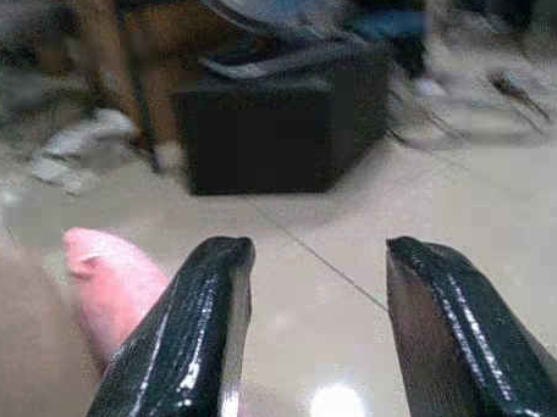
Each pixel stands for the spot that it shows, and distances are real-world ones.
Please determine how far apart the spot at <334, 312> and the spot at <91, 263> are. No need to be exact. Approx. 493 mm.
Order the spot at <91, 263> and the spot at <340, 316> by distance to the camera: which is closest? The spot at <91, 263>.
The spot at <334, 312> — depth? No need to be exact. Approx. 934 mm.
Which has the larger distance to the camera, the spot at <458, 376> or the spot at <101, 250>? The spot at <101, 250>.
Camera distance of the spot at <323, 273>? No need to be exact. Approx. 1016 mm.
